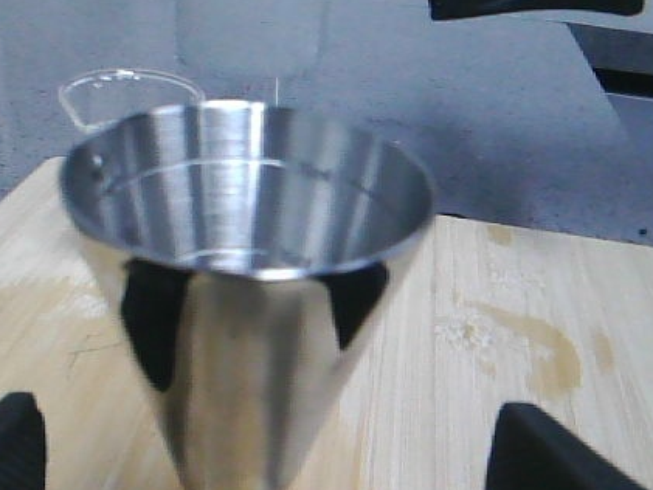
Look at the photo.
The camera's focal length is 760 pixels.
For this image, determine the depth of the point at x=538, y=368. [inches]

About 10.0 in

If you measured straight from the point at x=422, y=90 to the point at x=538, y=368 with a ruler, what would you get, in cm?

About 31.4 cm

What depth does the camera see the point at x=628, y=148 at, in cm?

About 48.1 cm

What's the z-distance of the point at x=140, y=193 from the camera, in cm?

About 10.5 cm

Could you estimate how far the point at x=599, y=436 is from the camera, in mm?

About 230 mm

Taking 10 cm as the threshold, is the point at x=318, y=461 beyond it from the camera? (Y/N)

Y

